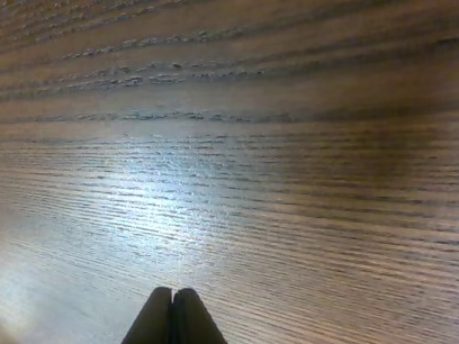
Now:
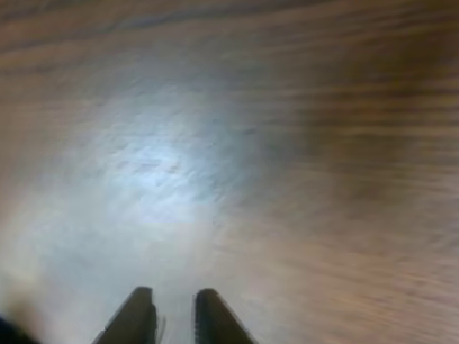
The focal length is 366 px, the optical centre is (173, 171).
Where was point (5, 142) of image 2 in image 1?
[9, 197]
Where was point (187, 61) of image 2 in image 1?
[183, 151]
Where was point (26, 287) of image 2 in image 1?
[20, 331]
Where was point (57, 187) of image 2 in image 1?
[59, 242]
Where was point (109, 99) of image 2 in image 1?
[112, 173]
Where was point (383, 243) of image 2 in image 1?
[356, 315]
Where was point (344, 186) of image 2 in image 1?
[320, 264]
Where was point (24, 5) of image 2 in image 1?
[37, 88]
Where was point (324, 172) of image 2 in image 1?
[303, 252]
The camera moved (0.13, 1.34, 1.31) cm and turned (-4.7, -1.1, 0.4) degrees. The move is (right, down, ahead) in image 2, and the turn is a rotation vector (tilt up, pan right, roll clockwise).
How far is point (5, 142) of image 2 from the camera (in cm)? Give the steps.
Same point in image 1: (9, 197)
Lens distortion: small
Corrected for the turn = (9, 197) rotated by (4.7, 1.1, -0.4) degrees = (18, 168)
Shift in y = 168 − 142 = 26 px
Pixels from centre = 168 − 171 = -3 px
Depth = (focal length × move down − pixels from centre × move ahead) ÷ shift = (366 × 1.34 − (-3) × 1.31) ÷ 26 = (490.44 − (-3.93)) ÷ 26 = 494.37 ÷ 26 = 19.0 cm
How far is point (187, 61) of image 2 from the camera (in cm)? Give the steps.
Same point in image 1: (183, 151)
Lens distortion: small
Corrected for the turn = (183, 151) rotated by (4.7, 1.1, -0.4) degrees = (190, 121)
Shift in y = 121 − 61 = 60 px
Pixels from centre = 121 − 171 = -50 px
Depth = (focal length × move down − pixels from centre × move ahead) ÷ shift = (366 × 1.34 − (-50) × 1.31) ÷ 60 = (490.44 − (-65.5)) ÷ 60 = 555.94 ÷ 60 = 9.3 cm
